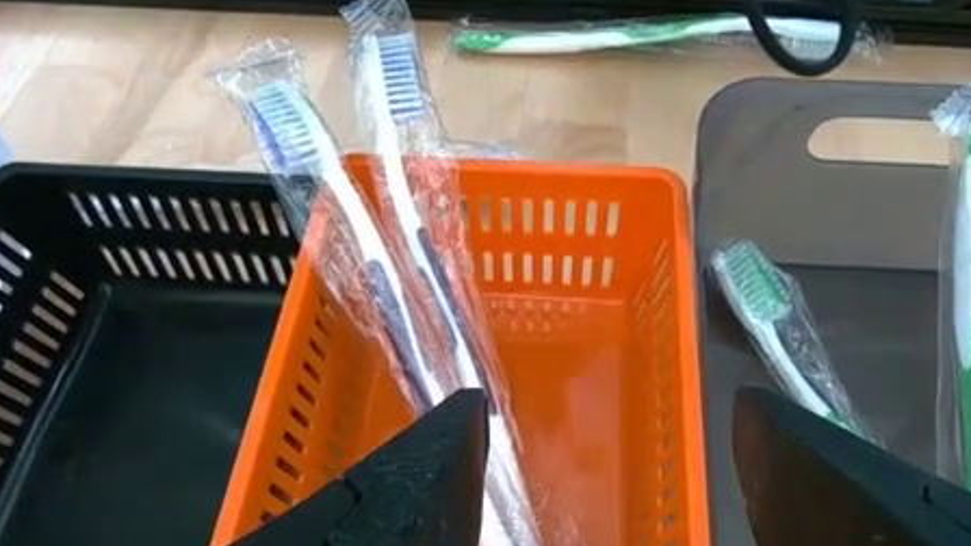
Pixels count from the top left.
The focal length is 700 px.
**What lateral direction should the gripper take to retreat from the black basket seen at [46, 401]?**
right

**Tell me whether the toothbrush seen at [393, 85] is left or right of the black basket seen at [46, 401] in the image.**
right

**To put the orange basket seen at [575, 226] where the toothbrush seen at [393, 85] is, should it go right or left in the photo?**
left

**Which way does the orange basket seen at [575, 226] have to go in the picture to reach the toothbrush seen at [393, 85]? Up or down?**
up

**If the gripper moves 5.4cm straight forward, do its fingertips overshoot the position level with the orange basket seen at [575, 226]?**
no

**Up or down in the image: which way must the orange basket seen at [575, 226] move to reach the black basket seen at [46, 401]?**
down

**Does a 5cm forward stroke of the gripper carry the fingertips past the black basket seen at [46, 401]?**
no

